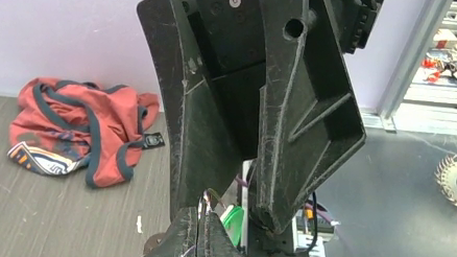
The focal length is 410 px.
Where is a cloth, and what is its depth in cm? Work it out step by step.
Pixel: (73, 125)
Endpoints: (20, 113), (143, 145)
Size in pixels = sqrt((143 - 20)**2 + (145 - 113)**2) = 127 px
Real size ~ 22.8 cm
Distance from the camera = focal length * real size / size in pixels = 410 * 22.8 / 127 = 73.6 cm
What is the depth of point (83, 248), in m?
0.607
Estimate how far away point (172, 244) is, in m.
0.106
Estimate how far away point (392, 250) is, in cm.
63.0
